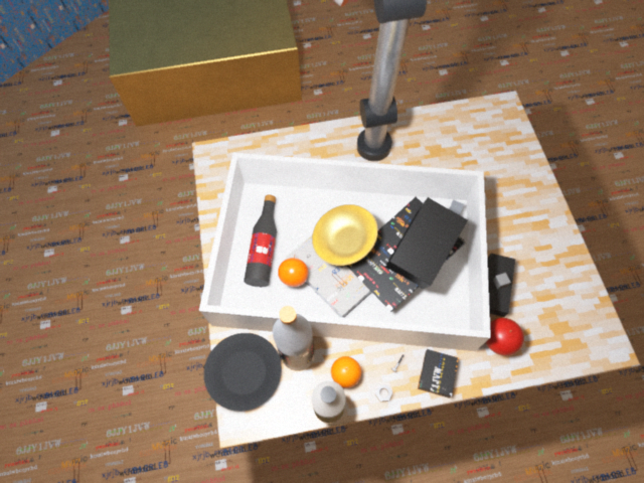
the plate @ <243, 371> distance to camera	112.7 cm
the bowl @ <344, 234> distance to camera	118.6 cm
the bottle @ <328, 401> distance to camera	93.4 cm
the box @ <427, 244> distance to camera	107.8 cm
